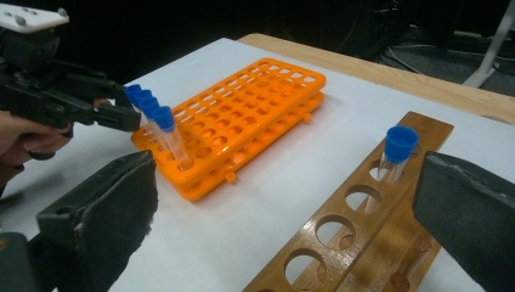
Prompt: Measure the blue cap at pixel (401,135) for me, longest side. Use mm. Number only.
Response: 21

Prompt: How much distance lies between the blue-capped test tube at pixel (163,117) and the orange rack at pixel (233,118), point to point? Use mm. Number only.
Response: 108

